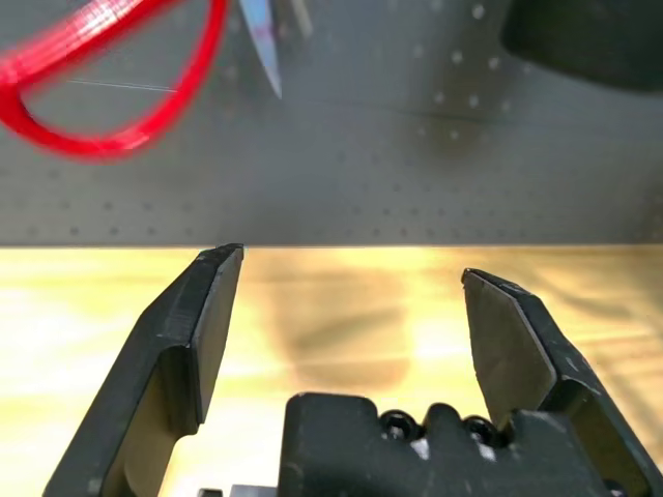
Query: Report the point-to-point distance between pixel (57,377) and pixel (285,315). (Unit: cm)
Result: 13.3
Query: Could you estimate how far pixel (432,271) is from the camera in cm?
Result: 30.9
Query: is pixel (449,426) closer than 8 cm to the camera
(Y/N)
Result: Y
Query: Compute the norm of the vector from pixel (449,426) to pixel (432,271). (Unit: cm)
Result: 25.4
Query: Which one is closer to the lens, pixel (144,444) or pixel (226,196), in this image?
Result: pixel (144,444)
